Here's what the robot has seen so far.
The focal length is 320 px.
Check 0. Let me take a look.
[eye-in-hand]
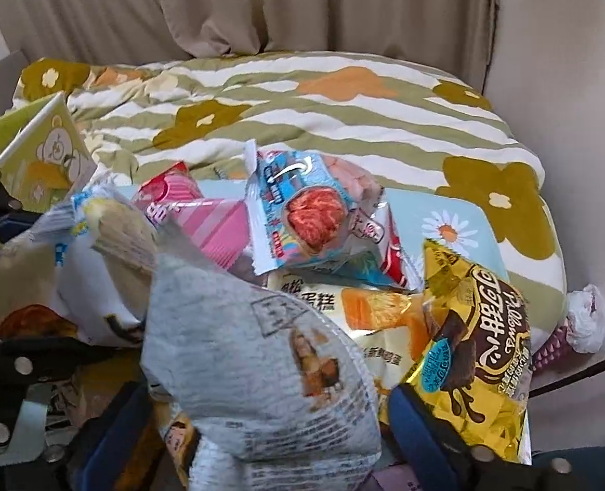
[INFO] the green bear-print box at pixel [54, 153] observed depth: 25 cm
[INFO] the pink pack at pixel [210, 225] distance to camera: 19 cm
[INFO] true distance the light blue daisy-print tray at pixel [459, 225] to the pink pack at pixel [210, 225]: 22 cm
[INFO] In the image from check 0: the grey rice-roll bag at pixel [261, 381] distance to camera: 7 cm
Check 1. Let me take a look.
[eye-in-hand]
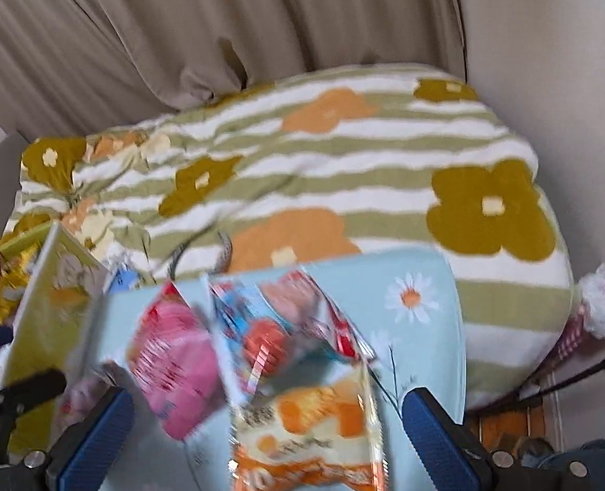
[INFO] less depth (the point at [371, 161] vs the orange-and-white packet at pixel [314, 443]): The orange-and-white packet at pixel [314, 443]
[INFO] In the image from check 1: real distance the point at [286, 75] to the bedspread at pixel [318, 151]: 66 cm
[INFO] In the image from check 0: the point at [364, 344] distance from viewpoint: 15 cm
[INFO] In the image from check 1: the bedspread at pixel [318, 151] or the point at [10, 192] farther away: The point at [10, 192]
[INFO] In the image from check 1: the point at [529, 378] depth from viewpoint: 70 cm
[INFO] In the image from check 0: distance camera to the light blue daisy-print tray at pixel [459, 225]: 27 cm
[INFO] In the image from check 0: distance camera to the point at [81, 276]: 10 cm
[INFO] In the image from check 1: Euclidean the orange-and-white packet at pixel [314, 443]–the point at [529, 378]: 88 cm
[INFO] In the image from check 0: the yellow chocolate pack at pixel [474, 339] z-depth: 12 cm
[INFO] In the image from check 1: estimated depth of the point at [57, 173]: 97 cm
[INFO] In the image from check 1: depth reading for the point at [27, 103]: 104 cm
